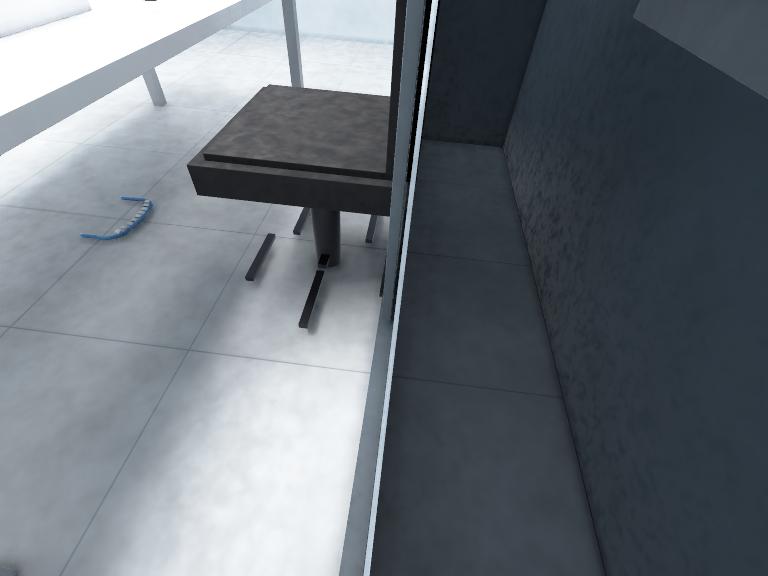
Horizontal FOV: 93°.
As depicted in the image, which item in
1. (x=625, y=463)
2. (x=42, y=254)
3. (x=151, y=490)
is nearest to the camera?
(x=625, y=463)

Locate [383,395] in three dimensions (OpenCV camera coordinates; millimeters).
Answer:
(-1, 300, 1024)

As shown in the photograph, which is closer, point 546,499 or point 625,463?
point 625,463

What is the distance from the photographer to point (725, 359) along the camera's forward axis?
60.5cm

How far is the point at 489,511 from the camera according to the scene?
913 millimetres

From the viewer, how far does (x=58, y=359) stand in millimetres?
1133

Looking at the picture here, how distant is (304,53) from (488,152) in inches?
88.88

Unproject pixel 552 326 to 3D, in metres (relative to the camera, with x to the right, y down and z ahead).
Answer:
(0.586, 0.134, 1.276)

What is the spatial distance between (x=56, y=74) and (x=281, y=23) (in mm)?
3787

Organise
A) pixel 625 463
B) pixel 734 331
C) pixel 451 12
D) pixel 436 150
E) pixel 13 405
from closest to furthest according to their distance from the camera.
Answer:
pixel 734 331
pixel 625 463
pixel 13 405
pixel 451 12
pixel 436 150

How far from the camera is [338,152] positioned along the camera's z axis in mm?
977

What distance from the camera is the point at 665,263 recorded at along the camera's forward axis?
2.519 ft

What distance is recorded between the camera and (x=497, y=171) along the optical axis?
6.852 feet

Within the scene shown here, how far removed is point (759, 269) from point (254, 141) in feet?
3.568

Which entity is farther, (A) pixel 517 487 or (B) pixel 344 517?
(A) pixel 517 487

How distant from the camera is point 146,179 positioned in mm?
1838

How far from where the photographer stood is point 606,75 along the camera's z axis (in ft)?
3.638

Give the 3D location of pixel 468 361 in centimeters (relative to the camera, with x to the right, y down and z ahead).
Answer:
(27.9, 24.2, 120.9)

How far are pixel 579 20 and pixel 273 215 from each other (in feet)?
4.712

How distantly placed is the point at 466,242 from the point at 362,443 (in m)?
1.015

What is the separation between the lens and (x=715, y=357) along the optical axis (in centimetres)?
62.4

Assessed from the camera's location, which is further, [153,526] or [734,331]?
[153,526]

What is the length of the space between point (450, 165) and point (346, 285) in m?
1.112
